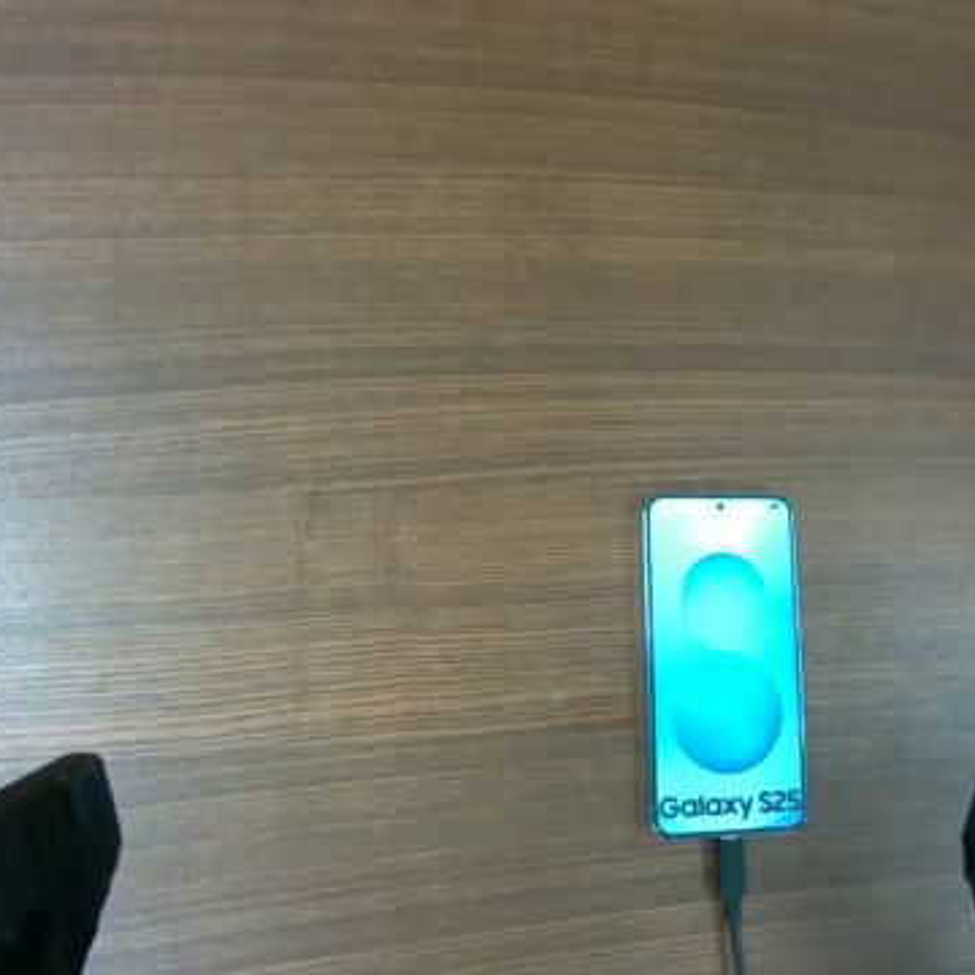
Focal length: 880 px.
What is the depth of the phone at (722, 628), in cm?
38.0
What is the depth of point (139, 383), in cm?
36.0
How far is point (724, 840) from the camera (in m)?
0.378
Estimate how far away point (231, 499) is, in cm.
36.1
